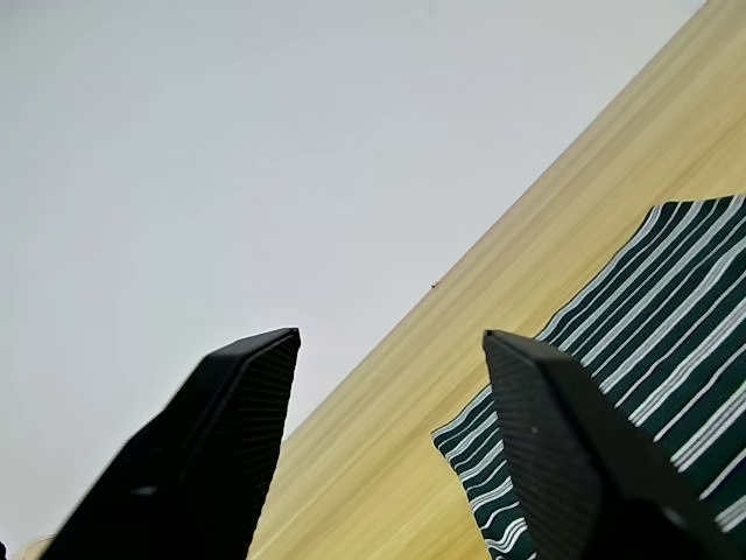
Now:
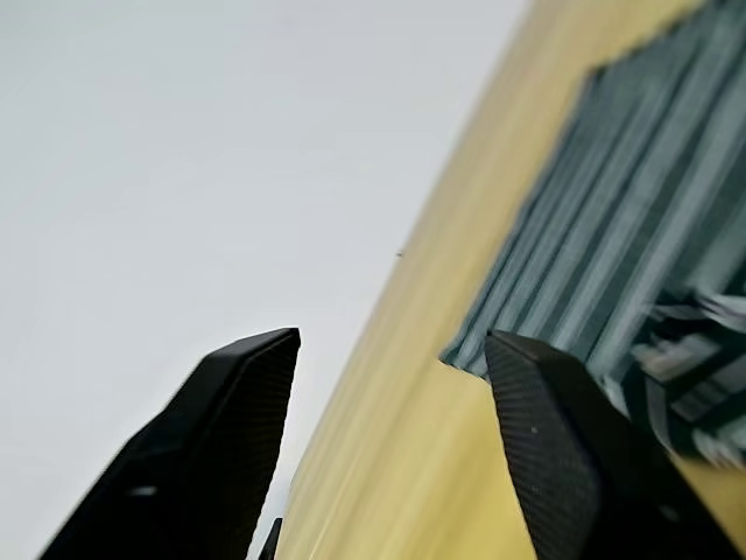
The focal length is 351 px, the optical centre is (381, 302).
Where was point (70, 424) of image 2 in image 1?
[80, 343]
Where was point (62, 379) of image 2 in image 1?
[86, 302]
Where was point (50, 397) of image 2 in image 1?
[71, 314]
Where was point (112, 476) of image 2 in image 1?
on the gripper
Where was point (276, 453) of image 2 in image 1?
on the gripper
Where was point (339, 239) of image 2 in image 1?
[376, 259]
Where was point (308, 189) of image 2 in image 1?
[363, 204]
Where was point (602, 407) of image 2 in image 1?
on the gripper
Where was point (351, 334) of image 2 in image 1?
[357, 349]
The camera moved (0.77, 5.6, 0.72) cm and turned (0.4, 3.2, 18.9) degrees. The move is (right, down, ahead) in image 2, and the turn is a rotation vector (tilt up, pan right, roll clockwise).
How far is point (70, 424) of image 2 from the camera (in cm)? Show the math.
Match in image 1: (80, 343)
Lens distortion: small
Corrected for the turn = (80, 343) rotated by (-0.4, -3.2, -18.9) degrees = (76, 451)
Parallax in y = 451 - 424 = 27 px
Pixels from centre = 451 - 302 = 149 px
Depth = (focal length * move down - pixels from centre * move ahead) / parallax = (351 * 5.6 - 149 * 0.72) / 27 = (1965.6 - 107.28) / 27 = 1858.32 / 27 = 68.8 cm
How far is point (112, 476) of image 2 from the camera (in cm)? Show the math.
Match in image 1: it moves with the camera, so can't triangulate
Depth ≈ 5.1 cm
